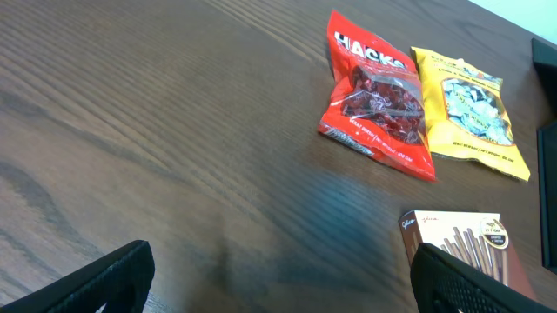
Prompt: If only the right half of the picture were blacked out, would the red packet near (372, 118) be mostly blacked out too?
Response: yes

Prompt: Someone behind the camera has a finger on the yellow packet near (466, 118). Should I tell them to slide it left or right to reach the red packet near (372, 118)?
Response: left

